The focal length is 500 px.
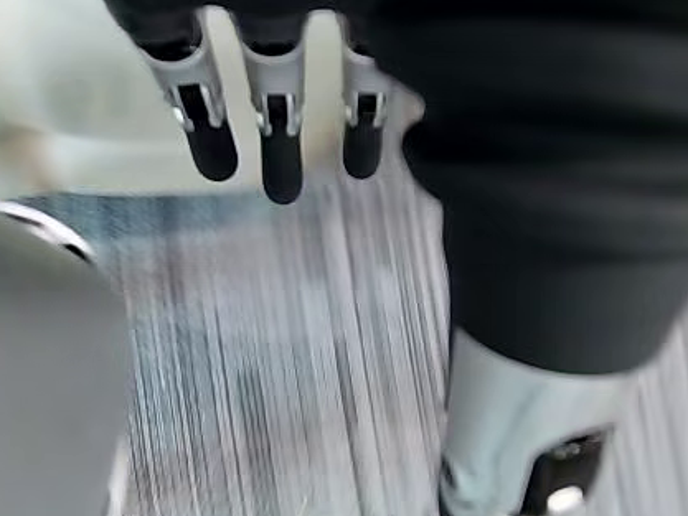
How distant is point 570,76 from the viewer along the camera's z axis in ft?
0.254

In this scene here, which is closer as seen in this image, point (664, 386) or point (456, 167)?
point (456, 167)

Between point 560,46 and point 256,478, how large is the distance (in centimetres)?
54.4

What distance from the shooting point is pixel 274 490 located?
535mm

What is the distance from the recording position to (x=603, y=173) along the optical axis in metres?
0.085

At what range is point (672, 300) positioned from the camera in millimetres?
99

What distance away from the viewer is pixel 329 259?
0.592 metres

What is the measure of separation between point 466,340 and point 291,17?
0.271 ft

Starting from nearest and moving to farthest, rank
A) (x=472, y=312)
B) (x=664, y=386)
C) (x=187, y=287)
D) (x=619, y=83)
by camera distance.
(x=619, y=83) < (x=472, y=312) < (x=187, y=287) < (x=664, y=386)

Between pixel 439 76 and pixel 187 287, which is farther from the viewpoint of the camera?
pixel 187 287

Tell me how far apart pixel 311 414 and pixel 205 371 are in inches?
5.06

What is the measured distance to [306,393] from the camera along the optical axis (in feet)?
1.841

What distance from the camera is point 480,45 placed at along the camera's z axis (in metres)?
0.080

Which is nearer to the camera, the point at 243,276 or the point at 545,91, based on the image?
the point at 545,91

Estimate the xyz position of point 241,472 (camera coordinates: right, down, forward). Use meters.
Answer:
(-0.110, 0.230, 0.526)

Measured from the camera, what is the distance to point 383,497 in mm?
577

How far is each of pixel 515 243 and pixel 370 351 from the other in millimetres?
514

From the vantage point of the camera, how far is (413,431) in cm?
60.3

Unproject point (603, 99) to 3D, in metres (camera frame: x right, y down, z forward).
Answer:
(0.039, -0.024, 0.078)

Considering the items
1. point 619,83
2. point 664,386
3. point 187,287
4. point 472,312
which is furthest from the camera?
point 664,386

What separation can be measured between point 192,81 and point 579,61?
114 mm

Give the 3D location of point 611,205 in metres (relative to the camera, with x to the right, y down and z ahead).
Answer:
(0.045, -0.009, 0.086)

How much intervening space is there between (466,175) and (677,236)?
0.123 ft
